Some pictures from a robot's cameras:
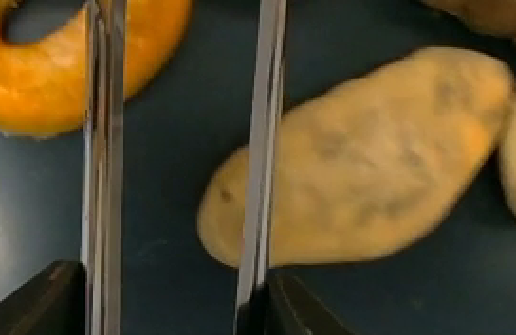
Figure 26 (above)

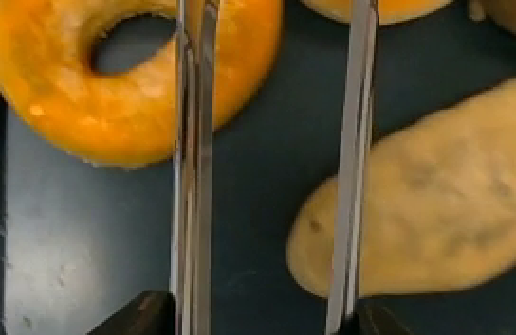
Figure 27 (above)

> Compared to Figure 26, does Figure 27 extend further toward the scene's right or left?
left
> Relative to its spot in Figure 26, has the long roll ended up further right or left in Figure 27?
right
